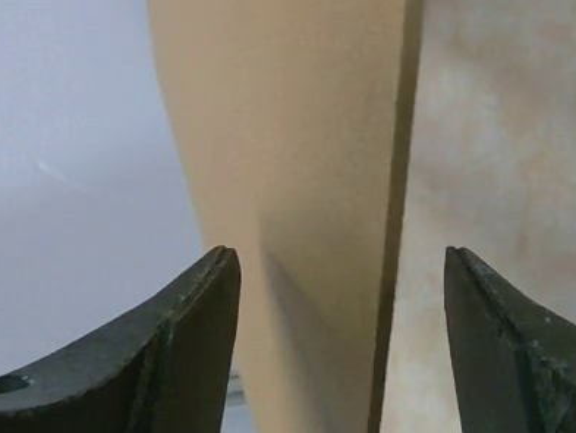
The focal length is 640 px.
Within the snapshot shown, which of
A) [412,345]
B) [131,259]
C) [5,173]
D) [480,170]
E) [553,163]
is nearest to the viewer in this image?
[553,163]

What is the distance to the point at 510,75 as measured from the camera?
0.424 meters

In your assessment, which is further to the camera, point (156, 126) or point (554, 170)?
point (156, 126)

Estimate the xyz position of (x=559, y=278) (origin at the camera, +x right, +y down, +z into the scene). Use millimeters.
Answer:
(175, 40, 396)

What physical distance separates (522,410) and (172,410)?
52mm

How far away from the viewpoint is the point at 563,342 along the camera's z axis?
90 millimetres

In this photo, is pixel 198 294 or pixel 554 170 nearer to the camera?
pixel 198 294

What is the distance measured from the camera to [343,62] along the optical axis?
0.112 metres

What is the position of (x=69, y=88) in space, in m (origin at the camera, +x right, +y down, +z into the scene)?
(-0.200, -0.118, 0.597)

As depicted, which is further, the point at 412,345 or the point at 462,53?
the point at 412,345

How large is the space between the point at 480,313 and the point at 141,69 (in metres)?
0.557

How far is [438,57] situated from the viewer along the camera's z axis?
0.489 meters

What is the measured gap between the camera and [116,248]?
25.96 inches

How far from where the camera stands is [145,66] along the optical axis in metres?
0.620

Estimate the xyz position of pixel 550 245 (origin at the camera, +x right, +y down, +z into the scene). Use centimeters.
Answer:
(17.1, 1.9, 39.9)

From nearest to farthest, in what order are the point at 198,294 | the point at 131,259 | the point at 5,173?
the point at 198,294, the point at 5,173, the point at 131,259

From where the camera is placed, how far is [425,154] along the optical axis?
50.5 cm

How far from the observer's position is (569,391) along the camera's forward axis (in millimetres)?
72

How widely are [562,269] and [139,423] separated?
0.364m

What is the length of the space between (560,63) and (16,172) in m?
0.474

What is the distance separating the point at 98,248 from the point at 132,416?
594mm

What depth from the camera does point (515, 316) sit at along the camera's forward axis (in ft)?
0.337

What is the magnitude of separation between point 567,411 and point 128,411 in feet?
0.171
